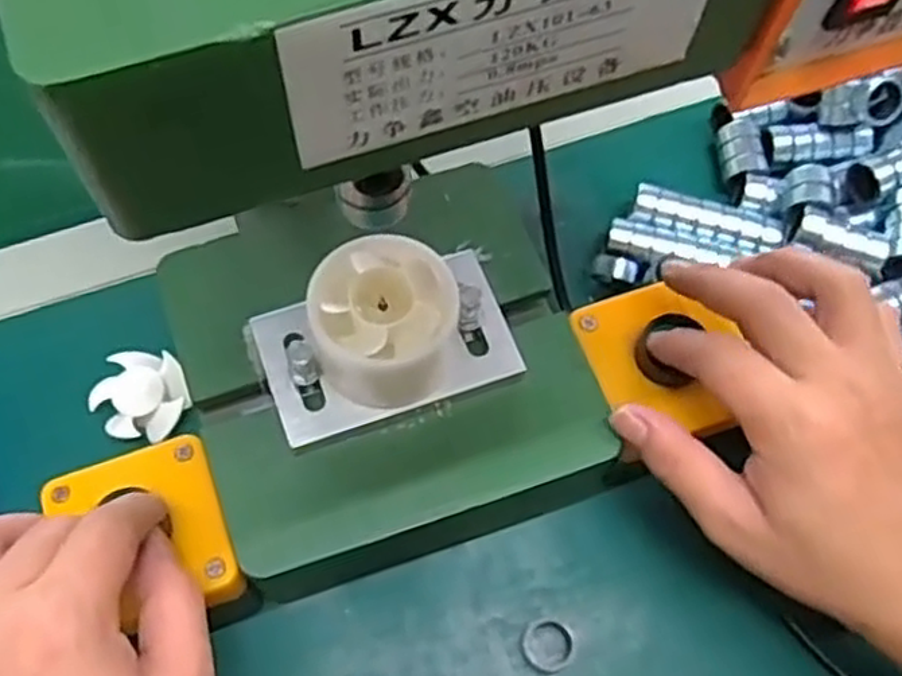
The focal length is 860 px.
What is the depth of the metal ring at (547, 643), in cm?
37.1
